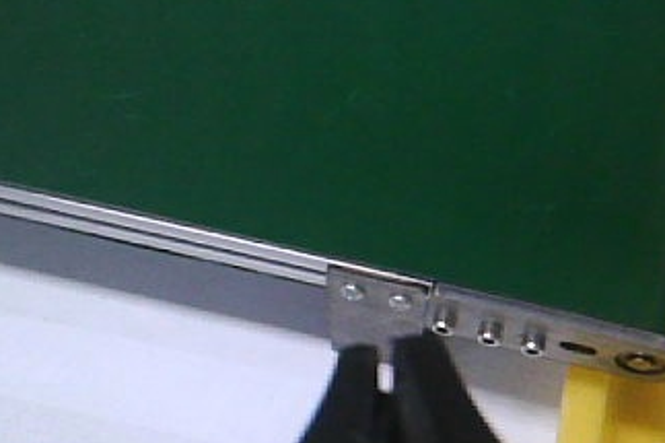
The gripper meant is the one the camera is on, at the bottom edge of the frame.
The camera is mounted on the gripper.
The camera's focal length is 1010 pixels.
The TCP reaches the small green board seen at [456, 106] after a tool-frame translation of 2.1 cm to the right, 3.9 cm down and 23.5 cm forward.
